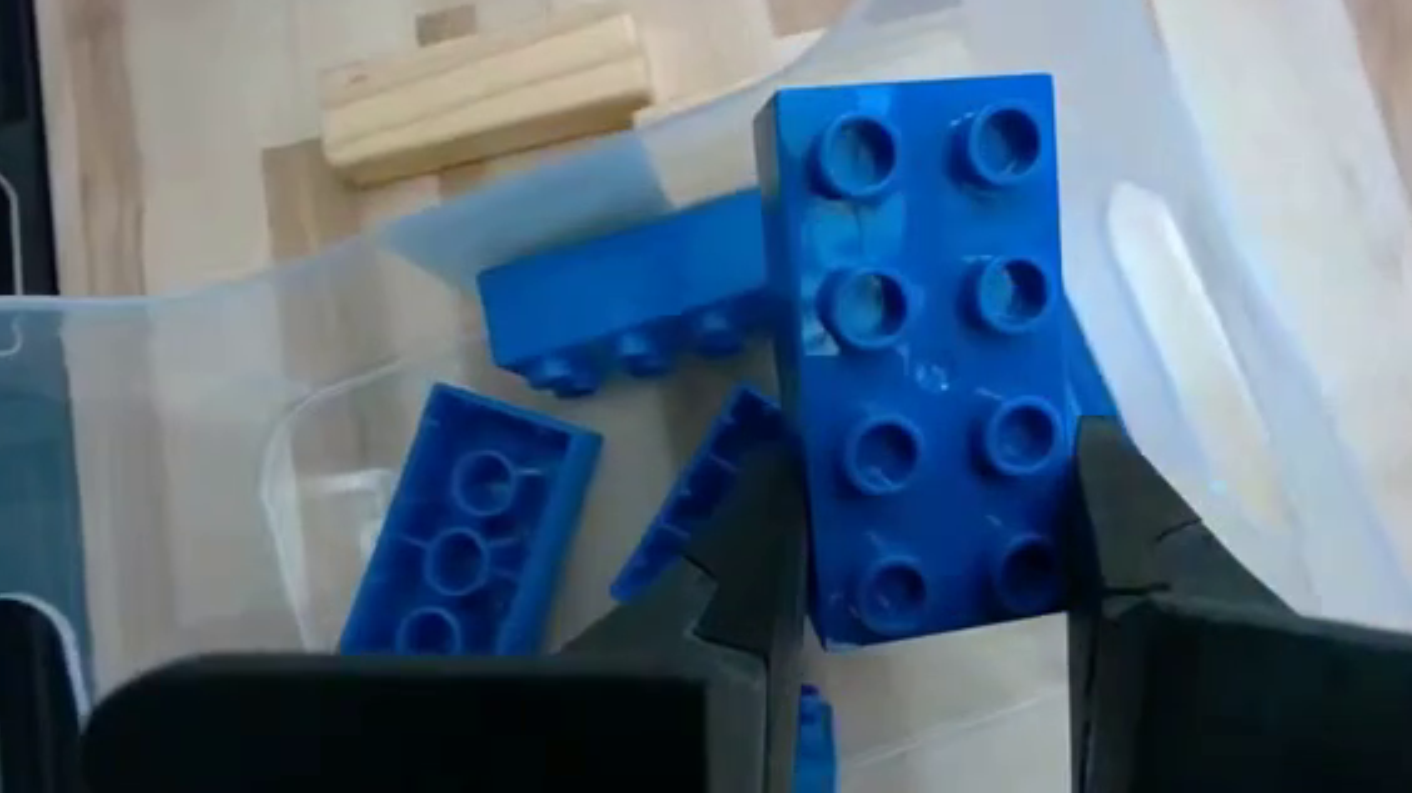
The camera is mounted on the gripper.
<question>In this photo, which edge of the small blue plastic brick located at (456, 584) faces toward the blue block located at (907, 166): left or right?
A: left B: right</question>
<answer>B</answer>
<question>Is the blue block located at (907, 166) the wrong answer to 'which is more to the left in this image, the blue block located at (907, 166) or the wood block located at (486, 96)?'
A: no B: yes</question>
<answer>B</answer>
